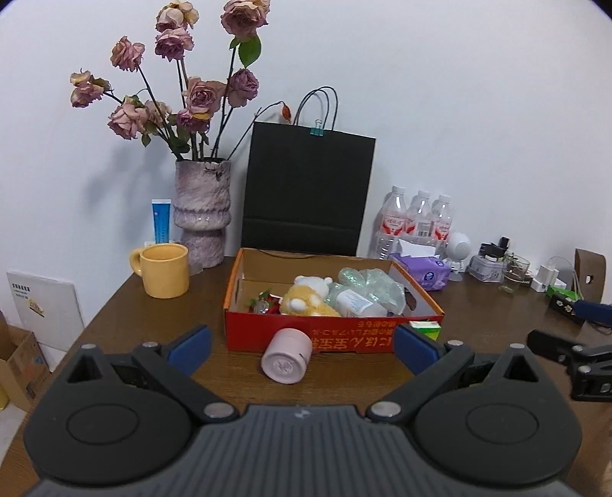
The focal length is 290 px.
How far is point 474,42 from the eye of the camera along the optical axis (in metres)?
0.56

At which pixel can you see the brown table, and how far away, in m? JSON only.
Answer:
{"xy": [153, 306], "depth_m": 0.456}

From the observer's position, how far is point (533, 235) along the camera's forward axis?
81.7 cm

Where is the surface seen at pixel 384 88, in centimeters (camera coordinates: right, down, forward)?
(20.6, -43.1, 61.6)

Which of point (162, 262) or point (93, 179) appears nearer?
point (162, 262)

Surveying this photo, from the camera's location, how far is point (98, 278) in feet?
2.38

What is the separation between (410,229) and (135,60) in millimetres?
741

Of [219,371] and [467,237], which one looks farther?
[467,237]

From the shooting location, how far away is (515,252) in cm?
83.3

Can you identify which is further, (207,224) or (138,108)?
(207,224)

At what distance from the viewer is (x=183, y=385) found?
0.07 metres

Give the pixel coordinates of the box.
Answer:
(268,338)

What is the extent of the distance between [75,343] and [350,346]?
42.6cm

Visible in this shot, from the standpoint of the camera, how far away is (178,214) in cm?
57.1

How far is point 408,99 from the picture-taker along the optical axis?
0.63 meters

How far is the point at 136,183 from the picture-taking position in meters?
0.65

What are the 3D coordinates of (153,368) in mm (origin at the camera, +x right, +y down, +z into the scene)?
(-46, 34, 74)

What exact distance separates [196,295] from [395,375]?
379 mm

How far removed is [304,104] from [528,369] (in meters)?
0.69
